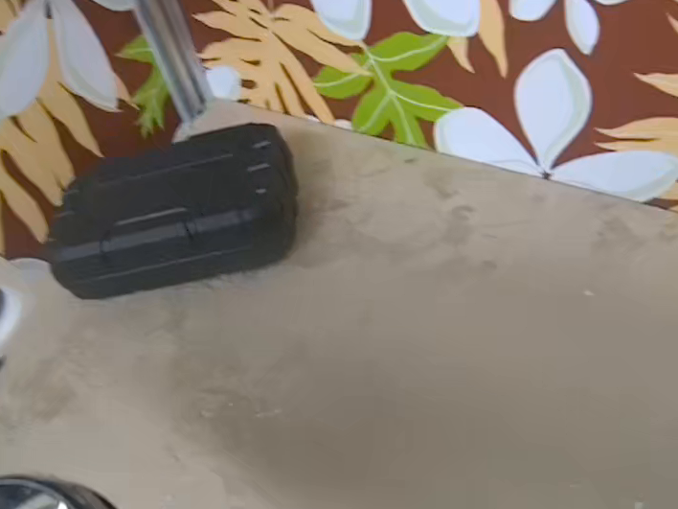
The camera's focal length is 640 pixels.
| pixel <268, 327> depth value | 570 millimetres |
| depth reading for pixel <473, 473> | 434 millimetres |
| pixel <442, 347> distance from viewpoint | 512 millimetres |
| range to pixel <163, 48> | 830 millimetres |
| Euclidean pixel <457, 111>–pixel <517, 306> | 206 millimetres |
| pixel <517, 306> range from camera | 523 millimetres |
